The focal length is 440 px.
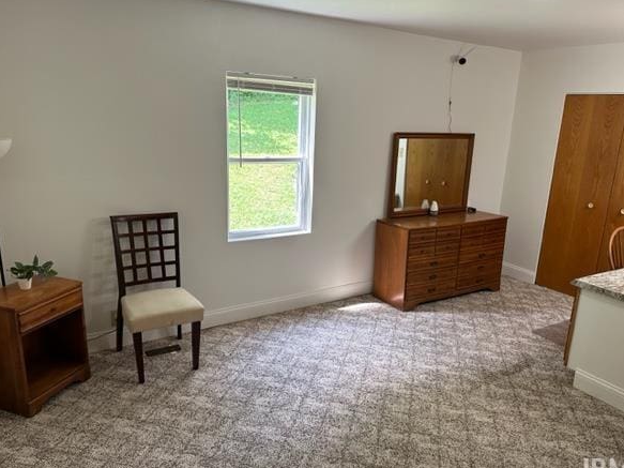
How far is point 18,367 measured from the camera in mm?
2278

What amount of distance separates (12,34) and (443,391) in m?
3.19

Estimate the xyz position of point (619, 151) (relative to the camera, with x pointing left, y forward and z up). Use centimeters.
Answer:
(-271, 383, 73)

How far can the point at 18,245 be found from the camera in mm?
2700

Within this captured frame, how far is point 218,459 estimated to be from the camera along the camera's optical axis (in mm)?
2103

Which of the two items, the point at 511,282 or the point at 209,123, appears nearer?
the point at 209,123

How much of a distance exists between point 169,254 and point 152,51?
1.35m

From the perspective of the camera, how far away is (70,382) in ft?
8.49

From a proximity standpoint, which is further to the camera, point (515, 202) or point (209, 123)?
point (515, 202)

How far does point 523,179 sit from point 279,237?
9.14ft

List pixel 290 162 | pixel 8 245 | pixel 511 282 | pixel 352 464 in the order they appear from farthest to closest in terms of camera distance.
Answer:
pixel 511 282 > pixel 290 162 > pixel 8 245 > pixel 352 464

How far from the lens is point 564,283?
437 cm

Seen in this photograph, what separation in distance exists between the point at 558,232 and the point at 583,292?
1926 millimetres

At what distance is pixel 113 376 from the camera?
2.75 meters

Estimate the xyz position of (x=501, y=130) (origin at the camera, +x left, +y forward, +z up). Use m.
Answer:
(-2.02, 4.65, 1.10)

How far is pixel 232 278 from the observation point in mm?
3486

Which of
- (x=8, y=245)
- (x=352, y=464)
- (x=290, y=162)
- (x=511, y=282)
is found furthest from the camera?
(x=511, y=282)

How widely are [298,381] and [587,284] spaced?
1842 millimetres

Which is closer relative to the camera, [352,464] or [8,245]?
[352,464]

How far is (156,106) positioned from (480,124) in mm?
3167

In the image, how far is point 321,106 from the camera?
11.6 feet

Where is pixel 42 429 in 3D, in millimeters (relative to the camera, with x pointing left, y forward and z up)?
(1360, 2269, -988)

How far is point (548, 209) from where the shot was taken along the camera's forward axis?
444 centimetres
